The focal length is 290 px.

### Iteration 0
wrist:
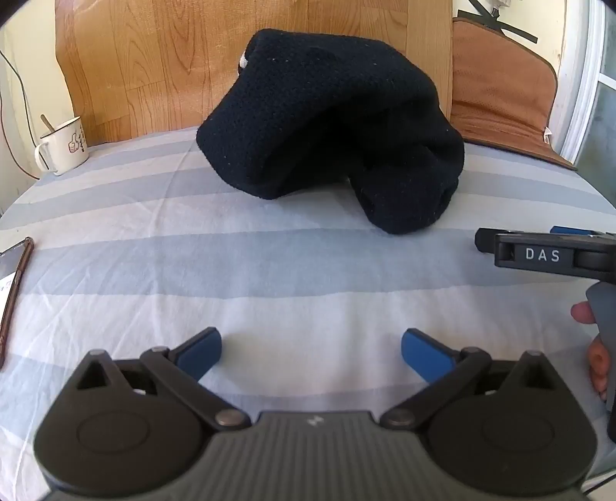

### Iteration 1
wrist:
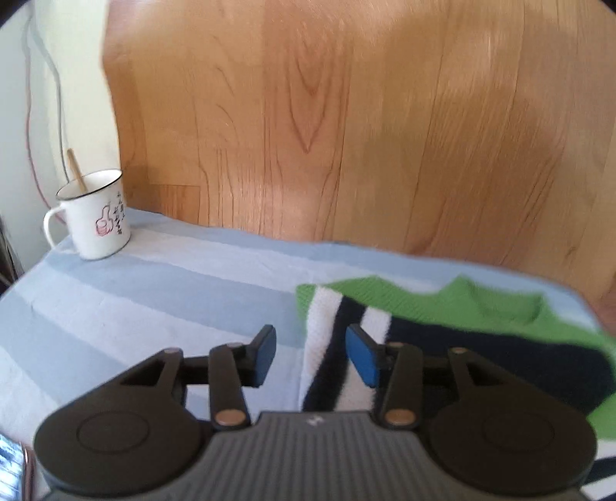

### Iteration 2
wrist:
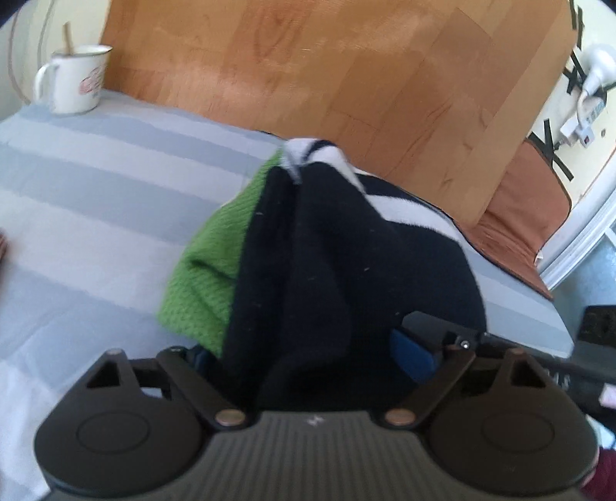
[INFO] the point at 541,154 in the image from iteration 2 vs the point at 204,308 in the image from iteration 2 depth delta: 29 cm
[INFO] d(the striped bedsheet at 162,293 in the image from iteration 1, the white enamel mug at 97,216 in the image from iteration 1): 12 cm
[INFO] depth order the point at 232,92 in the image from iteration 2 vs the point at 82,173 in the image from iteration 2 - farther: The point at 232,92 in the image from iteration 2
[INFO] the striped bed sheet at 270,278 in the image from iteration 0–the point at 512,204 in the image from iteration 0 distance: 25 cm
